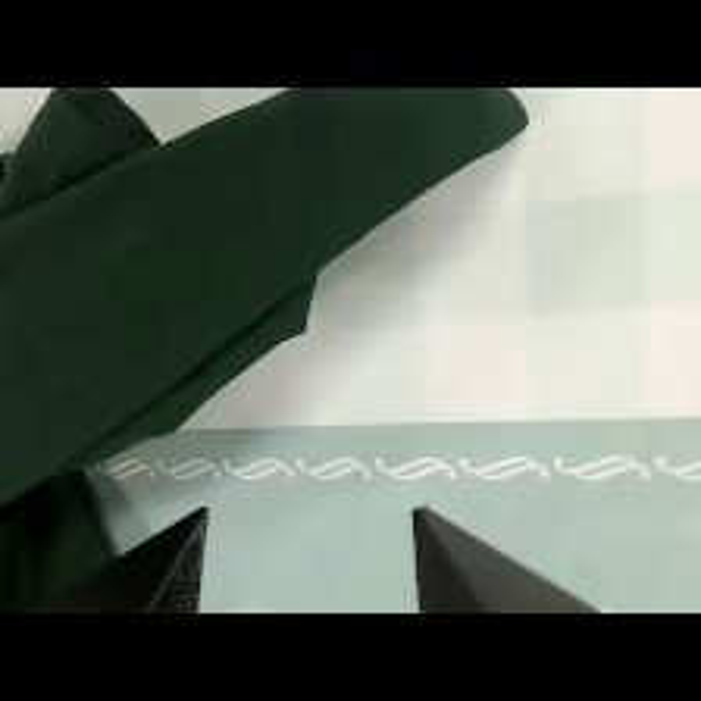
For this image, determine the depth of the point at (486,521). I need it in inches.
11.4
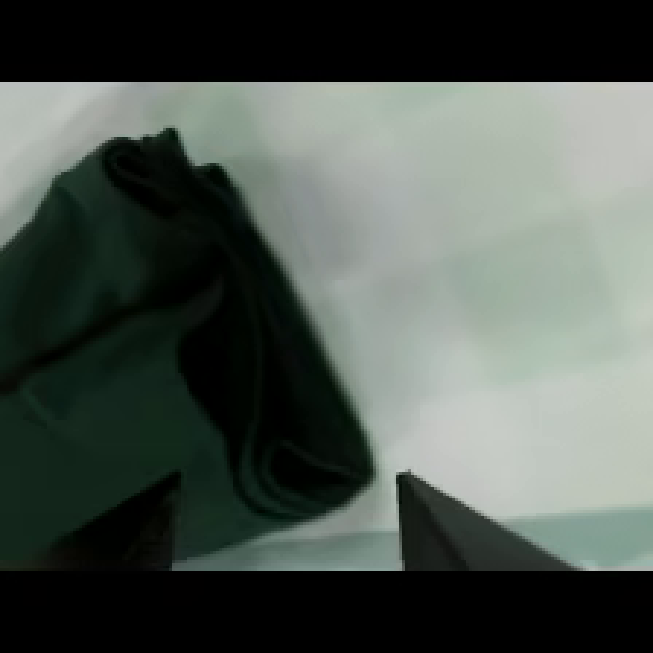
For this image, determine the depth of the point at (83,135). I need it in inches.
9.7
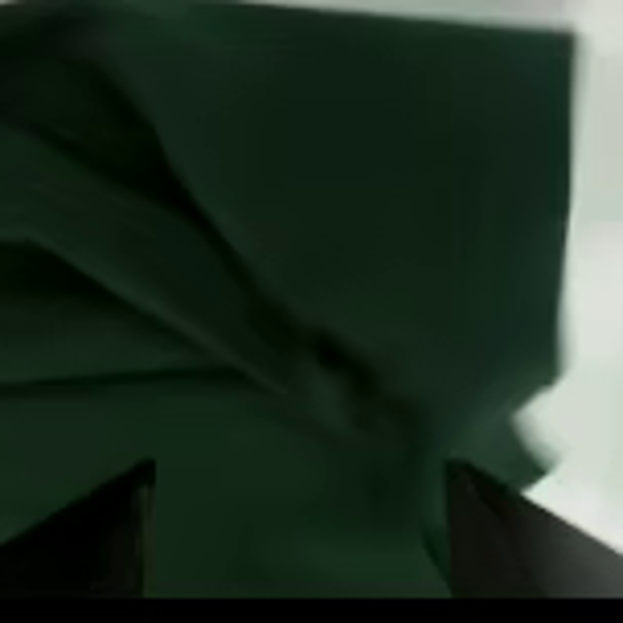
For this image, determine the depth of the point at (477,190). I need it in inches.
9.3
